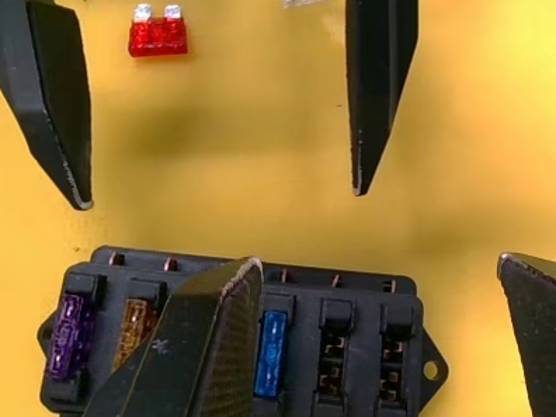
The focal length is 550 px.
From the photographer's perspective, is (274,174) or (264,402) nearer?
(264,402)

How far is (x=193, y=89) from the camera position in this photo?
0.188m

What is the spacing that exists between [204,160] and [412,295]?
0.080 metres

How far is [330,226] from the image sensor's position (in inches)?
6.80

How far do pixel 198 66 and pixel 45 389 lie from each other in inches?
4.36

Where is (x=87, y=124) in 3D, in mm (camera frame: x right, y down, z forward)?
(-49, -22, 148)

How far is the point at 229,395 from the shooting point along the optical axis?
7.2 cm

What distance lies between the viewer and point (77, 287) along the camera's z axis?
14.1cm

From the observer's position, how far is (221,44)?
0.192 m

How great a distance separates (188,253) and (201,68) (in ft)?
0.211

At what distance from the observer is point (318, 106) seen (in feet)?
0.603

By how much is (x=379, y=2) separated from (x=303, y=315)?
0.260 ft

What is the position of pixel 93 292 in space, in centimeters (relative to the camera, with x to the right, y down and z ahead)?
(-4.6, 2.1, 14.1)

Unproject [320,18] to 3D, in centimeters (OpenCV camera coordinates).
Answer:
(1.5, -6.6, 19.1)

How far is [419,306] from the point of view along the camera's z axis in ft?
0.465

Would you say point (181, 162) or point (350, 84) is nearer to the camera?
point (350, 84)

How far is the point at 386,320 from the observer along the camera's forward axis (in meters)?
0.139

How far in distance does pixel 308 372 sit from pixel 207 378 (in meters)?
0.079

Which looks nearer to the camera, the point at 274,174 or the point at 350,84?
the point at 350,84

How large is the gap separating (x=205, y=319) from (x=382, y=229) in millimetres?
108

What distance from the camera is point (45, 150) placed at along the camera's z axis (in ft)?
0.448
